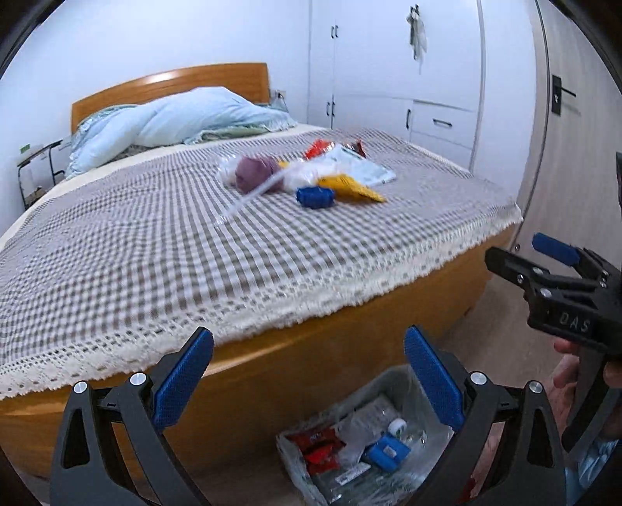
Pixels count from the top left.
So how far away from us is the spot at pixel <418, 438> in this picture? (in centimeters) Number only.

33.1

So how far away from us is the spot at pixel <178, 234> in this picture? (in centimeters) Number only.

23.9

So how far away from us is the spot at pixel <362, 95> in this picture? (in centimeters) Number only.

139.2

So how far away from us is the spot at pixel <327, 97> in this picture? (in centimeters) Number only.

171.7

